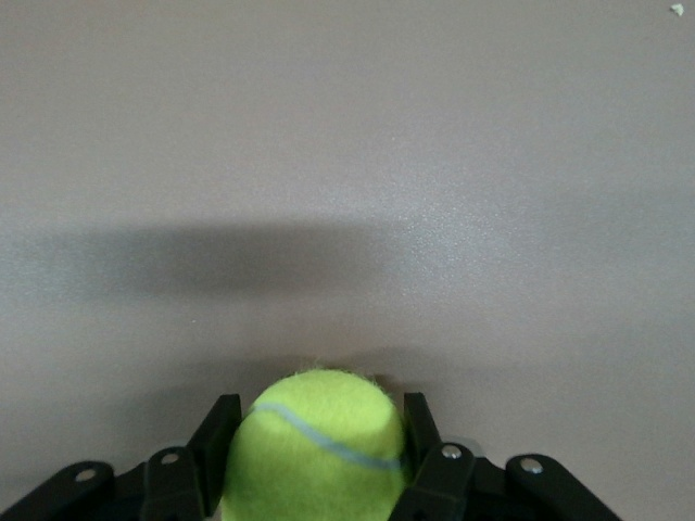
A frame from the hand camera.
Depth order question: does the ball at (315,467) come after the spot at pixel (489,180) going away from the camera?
no
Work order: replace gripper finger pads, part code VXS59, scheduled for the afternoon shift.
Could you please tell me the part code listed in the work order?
The part code is VXS59.
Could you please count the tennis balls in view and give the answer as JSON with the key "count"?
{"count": 1}
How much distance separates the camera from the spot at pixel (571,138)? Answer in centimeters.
17.3
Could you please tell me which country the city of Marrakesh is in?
Marrakesh is in Morocco.
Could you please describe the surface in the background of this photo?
It is a plain, smooth grey surface with a slight sheen and some soft shadows.
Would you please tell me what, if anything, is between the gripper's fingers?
The gripper is holding a yellow-green tennis ball with a pale curved line on it.
